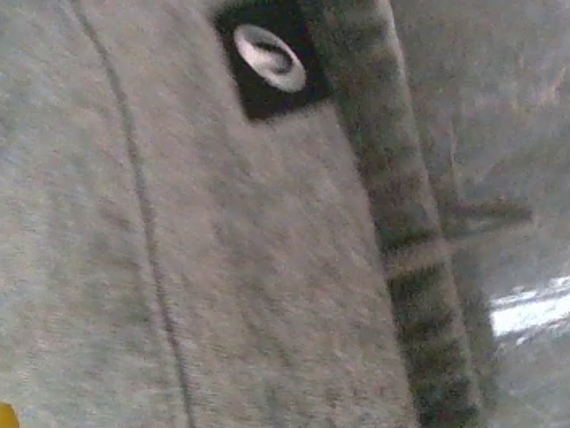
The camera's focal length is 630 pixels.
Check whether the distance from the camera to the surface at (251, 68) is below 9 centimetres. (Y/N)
N
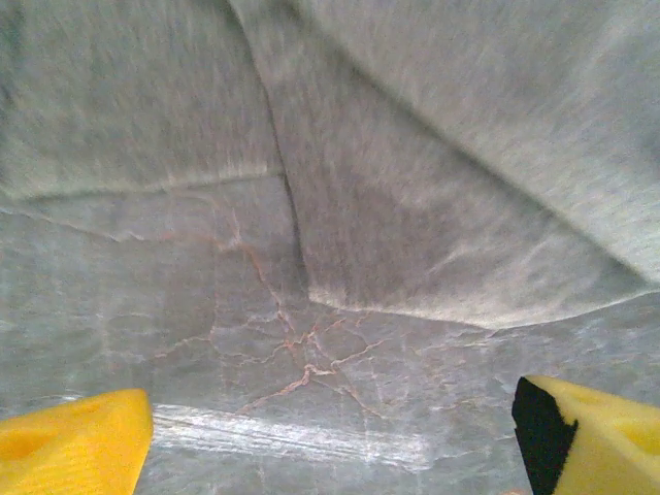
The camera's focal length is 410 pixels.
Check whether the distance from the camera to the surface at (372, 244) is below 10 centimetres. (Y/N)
N
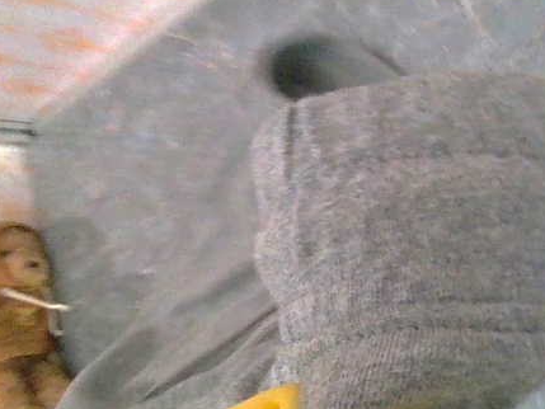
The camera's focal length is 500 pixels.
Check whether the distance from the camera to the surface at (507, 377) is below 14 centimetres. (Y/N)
Y
